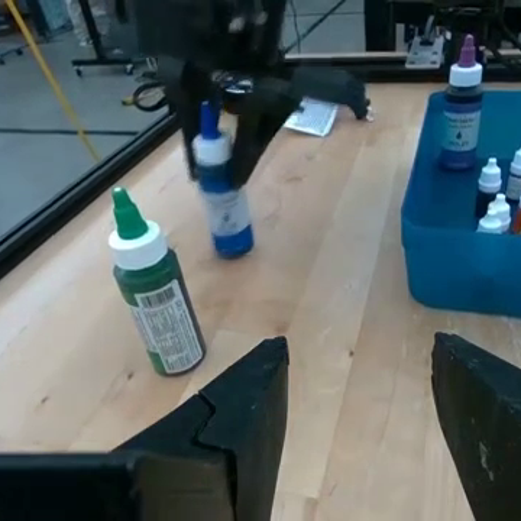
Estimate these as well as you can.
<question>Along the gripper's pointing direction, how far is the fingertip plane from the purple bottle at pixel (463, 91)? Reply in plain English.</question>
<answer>The purple bottle at pixel (463, 91) is 367 millimetres ahead.</answer>
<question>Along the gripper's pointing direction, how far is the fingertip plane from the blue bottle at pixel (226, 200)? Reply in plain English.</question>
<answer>The blue bottle at pixel (226, 200) is 251 millimetres ahead.</answer>
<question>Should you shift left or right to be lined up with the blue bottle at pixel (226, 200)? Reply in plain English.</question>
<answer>Left, I think.</answer>
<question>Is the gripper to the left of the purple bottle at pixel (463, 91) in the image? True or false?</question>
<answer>true</answer>
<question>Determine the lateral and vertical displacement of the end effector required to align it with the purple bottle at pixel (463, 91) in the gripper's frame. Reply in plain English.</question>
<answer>To line the gripper up with the purple bottle at pixel (463, 91) in its own frame, it should move 129 millimetres right and 59 millimetres up.</answer>
